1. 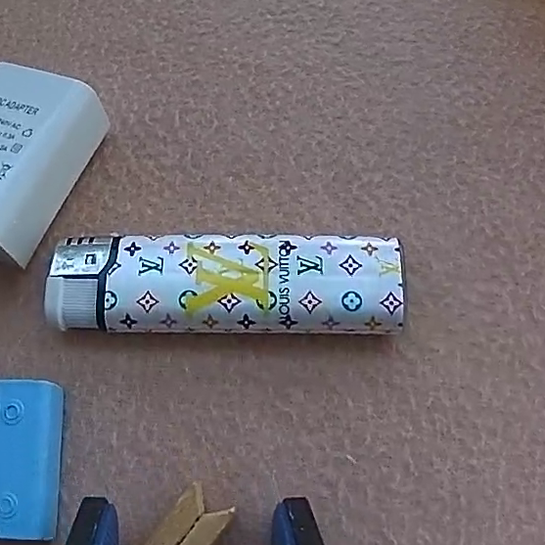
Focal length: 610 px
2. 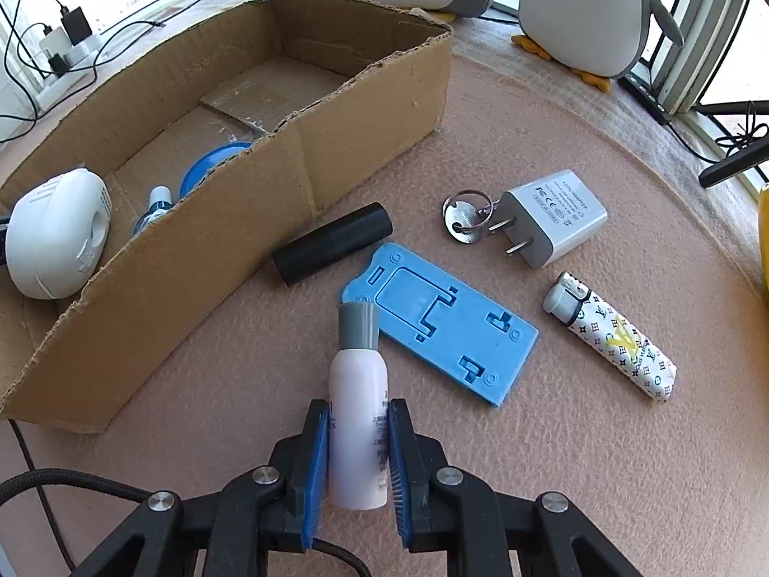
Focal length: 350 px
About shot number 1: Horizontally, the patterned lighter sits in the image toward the left.
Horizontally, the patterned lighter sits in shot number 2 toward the right.
